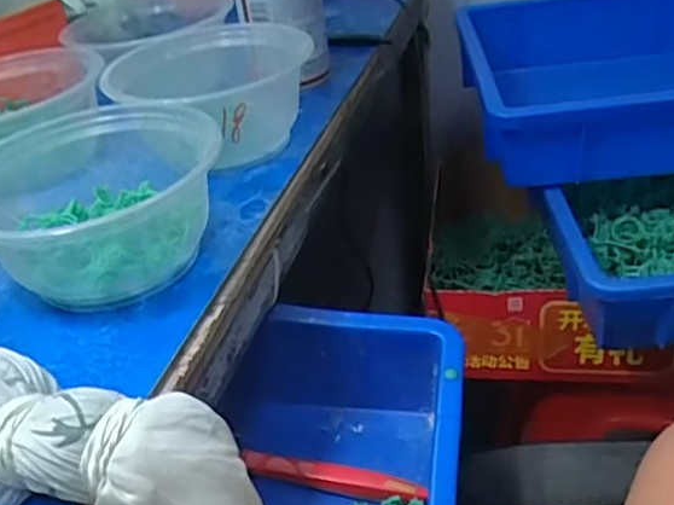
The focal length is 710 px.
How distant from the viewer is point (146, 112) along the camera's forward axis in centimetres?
40.2

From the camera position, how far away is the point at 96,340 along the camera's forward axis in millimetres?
329

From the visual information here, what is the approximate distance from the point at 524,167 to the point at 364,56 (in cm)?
16.1

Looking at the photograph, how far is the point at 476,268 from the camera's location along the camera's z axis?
732 millimetres

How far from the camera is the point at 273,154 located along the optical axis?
1.527 feet

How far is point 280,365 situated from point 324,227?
1.872 feet

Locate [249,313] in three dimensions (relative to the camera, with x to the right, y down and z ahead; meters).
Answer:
(-0.048, 0.034, 0.389)

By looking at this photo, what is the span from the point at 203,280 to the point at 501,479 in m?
0.212

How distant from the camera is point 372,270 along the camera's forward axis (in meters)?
1.067

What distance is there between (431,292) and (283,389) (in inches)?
8.67

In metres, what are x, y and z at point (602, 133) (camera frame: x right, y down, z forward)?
(0.208, -0.093, 0.572)

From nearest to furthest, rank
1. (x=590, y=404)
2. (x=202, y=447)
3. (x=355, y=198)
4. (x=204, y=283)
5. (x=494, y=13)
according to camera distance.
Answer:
(x=202, y=447) → (x=204, y=283) → (x=590, y=404) → (x=494, y=13) → (x=355, y=198)

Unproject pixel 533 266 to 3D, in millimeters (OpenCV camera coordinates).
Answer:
(195, 14, 717)

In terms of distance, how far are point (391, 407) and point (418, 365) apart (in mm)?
42

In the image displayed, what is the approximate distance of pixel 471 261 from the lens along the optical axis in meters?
0.736

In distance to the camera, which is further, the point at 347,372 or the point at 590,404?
the point at 590,404

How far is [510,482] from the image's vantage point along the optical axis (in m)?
0.418

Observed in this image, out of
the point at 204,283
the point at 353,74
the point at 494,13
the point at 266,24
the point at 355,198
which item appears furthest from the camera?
the point at 355,198

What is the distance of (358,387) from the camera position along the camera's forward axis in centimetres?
45.1

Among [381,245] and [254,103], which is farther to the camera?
[381,245]

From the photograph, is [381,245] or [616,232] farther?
[381,245]

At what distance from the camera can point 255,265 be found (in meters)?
0.391

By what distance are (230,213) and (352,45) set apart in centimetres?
25.5
